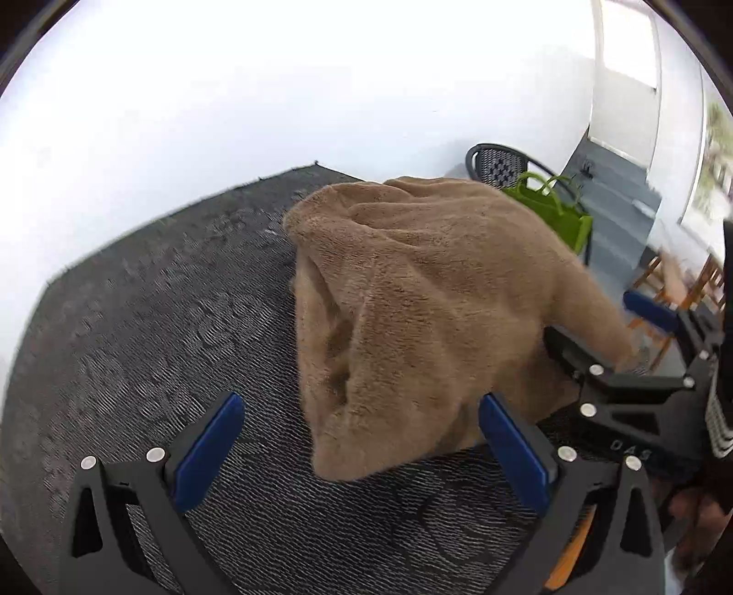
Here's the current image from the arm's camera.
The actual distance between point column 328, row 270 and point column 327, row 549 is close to 16.1 cm.
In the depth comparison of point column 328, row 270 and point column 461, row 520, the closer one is point column 461, row 520.
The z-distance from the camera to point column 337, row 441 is 10.5 cm.
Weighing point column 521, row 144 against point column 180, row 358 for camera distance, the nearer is point column 180, row 358.
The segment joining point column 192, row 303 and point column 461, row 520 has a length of 29.7 cm.
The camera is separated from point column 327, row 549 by 10.7 cm.
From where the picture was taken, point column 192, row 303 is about 25.7 cm away.
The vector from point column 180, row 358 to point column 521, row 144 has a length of 172.3 cm.
